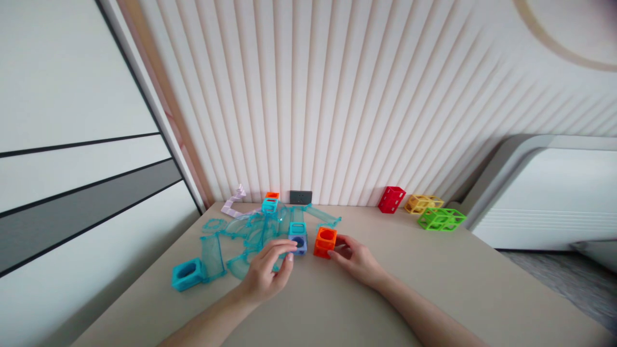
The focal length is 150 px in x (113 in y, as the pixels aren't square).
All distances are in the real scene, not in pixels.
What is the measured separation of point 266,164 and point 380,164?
0.39 meters

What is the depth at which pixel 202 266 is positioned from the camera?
1.093ft

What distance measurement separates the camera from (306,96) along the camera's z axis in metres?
0.39

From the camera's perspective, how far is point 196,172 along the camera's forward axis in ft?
1.83

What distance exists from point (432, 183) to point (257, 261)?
661 millimetres

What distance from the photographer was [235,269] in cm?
35.6

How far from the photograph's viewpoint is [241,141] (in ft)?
1.56

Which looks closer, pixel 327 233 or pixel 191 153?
pixel 327 233

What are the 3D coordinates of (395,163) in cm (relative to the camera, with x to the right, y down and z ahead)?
(31.1, -2.3, 51.1)

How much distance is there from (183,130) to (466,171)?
966 mm

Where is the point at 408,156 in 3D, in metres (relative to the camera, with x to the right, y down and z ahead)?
(0.345, -0.056, 0.495)

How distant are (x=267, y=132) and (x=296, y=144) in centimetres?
9.7

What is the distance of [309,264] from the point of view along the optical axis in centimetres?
38.3

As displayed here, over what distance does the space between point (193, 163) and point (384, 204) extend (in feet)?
2.42

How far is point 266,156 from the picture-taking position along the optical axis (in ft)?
1.67

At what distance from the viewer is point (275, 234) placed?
0.44m

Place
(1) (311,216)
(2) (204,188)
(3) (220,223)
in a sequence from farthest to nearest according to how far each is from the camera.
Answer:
(2) (204,188) > (1) (311,216) > (3) (220,223)

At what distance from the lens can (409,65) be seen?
1.139ft

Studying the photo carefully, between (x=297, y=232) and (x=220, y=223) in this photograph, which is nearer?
(x=297, y=232)

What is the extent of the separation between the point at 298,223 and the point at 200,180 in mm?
445

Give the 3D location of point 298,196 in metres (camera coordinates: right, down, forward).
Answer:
(-0.021, 0.148, 0.604)

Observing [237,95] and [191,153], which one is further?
[191,153]

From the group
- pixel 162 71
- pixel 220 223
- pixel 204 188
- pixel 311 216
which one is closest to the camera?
pixel 162 71
